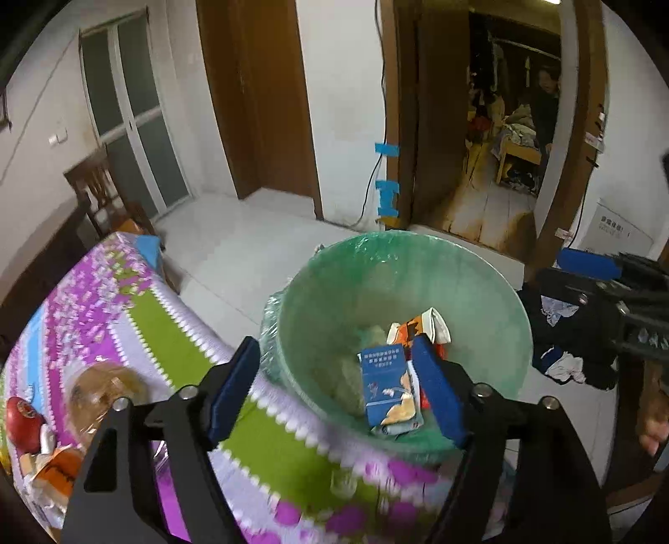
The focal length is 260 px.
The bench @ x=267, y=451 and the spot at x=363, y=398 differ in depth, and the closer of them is the bench @ x=267, y=451.
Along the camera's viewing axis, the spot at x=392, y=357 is 30 cm out.
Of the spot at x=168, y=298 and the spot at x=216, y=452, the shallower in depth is the spot at x=216, y=452.
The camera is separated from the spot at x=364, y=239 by 31 cm.
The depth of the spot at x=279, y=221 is 172 cm.
